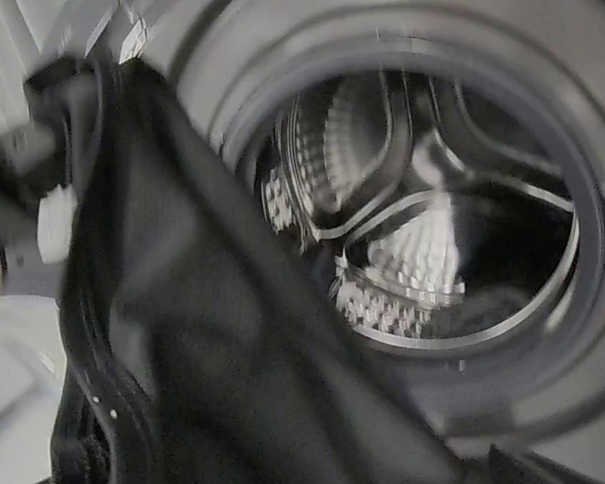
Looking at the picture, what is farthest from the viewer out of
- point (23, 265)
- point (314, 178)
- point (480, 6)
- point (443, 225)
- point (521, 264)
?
point (314, 178)

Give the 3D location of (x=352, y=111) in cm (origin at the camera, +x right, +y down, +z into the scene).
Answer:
(7.5, -19.9, 54.5)

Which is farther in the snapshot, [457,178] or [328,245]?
[328,245]

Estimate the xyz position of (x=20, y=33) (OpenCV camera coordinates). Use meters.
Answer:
(-1.035, -0.775, 1.063)

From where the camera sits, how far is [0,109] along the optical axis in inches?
51.80

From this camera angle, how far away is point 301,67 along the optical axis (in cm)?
23.8

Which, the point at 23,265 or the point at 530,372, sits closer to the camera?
the point at 530,372

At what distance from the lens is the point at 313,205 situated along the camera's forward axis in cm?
65.0

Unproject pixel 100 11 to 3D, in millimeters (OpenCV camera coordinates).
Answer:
(-178, -206, 275)

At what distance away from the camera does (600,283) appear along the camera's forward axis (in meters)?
0.200

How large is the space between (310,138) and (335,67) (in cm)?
38.0

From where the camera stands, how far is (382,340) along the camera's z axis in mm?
408

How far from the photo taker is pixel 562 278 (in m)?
0.273

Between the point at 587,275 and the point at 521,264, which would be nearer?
the point at 587,275

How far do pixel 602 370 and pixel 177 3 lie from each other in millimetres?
427

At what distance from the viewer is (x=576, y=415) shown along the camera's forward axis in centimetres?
24.7

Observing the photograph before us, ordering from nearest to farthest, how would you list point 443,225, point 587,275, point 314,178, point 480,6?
point 480,6 < point 587,275 < point 443,225 < point 314,178

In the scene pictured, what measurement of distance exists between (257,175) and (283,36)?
0.144 meters

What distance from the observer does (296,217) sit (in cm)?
65.4

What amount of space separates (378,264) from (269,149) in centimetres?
35.6

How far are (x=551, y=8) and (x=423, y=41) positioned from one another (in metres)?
0.075

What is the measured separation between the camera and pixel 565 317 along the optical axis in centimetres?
22.4

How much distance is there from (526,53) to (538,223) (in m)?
0.366
